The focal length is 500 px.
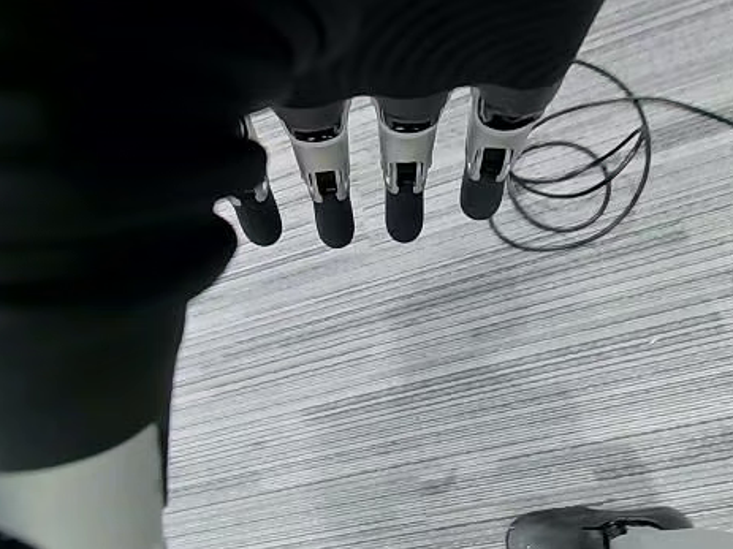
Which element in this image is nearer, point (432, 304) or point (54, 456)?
point (54, 456)

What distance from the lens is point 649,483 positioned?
515 mm

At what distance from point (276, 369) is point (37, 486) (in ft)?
1.996

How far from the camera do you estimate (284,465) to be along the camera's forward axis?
62.7cm

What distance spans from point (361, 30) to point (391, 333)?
0.556 metres

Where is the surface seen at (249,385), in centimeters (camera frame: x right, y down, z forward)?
(-15.6, 14.8, 66.4)

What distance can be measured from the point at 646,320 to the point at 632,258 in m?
0.072

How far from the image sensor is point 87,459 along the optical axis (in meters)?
0.063

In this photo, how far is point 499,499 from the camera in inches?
21.65

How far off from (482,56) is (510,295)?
0.529 m

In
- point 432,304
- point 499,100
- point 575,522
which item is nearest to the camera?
point 499,100

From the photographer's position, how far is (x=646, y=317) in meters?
0.550

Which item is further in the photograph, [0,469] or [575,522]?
[575,522]

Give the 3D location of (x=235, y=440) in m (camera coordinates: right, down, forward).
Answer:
(-0.172, 0.218, 0.654)

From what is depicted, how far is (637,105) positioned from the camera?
0.608 m

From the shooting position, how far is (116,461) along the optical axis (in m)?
0.067

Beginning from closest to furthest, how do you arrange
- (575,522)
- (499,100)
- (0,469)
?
(0,469), (499,100), (575,522)

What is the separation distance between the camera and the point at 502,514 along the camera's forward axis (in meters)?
0.545

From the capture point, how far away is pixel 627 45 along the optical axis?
629 mm

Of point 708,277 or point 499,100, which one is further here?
point 708,277

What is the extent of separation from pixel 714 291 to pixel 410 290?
0.335 m

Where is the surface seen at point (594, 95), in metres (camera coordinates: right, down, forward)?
(0.282, -0.221, 0.621)

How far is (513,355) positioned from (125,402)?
556 mm
